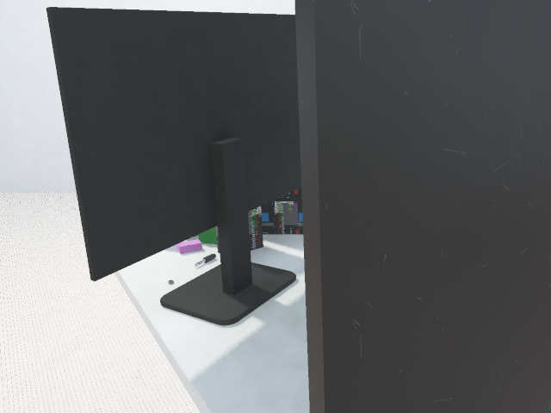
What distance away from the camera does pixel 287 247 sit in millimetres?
1174

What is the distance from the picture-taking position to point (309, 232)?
0.329 meters

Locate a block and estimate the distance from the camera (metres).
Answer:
[189,246], 1.169 metres

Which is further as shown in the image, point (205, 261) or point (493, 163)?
point (205, 261)

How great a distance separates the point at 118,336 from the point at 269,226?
1.373 m

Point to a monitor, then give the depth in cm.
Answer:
(180, 139), 81.6 cm

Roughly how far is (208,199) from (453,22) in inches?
24.06

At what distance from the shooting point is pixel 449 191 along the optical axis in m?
0.361

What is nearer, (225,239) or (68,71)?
(68,71)

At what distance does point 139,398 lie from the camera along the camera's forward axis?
6.246 ft

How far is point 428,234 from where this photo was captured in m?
0.361

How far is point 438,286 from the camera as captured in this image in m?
0.379

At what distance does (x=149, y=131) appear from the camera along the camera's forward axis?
0.762m

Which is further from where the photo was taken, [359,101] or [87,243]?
[87,243]

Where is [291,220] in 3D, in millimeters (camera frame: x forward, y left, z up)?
(1241, -37, -33)

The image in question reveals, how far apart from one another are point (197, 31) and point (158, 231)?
31.4cm

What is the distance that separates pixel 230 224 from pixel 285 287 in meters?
0.168

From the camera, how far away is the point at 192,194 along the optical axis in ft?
2.800

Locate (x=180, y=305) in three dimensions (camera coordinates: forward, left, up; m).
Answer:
(0.908, 0.163, -0.170)
